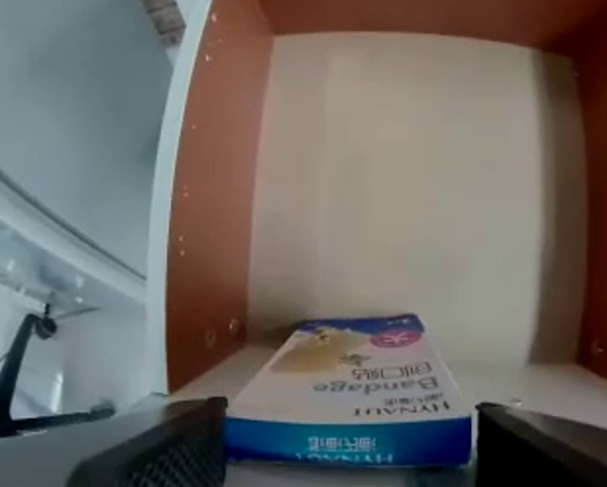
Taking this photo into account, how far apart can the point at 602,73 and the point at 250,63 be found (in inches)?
11.27

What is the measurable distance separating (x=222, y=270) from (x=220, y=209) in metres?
0.041

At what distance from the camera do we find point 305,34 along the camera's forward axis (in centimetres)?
24.4

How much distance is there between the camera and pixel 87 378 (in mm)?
1040

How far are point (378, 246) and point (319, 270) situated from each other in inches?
1.92

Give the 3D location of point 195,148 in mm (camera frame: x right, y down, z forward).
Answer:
(-62, -54, 165)

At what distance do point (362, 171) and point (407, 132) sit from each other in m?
0.049

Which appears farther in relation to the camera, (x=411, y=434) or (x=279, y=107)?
(x=279, y=107)

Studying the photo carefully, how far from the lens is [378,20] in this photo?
216mm

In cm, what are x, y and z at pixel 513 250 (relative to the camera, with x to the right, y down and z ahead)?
(15.9, 0.5, 19.2)

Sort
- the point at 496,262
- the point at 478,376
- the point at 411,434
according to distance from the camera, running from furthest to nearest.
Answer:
the point at 496,262
the point at 478,376
the point at 411,434

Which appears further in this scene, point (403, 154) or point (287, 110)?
point (287, 110)

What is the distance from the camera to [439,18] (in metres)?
0.199

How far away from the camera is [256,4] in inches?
8.27

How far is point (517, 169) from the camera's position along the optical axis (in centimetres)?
19.4

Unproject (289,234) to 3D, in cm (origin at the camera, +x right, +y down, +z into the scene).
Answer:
(-1.1, -0.7, 23.6)

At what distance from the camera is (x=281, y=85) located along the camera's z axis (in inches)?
9.69

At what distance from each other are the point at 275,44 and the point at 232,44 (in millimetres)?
81

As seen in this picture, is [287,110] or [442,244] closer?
[442,244]

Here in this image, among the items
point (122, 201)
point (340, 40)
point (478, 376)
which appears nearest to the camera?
point (478, 376)

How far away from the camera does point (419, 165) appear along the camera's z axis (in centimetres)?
21.4

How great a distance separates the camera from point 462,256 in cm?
20.2

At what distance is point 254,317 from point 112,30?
640 millimetres
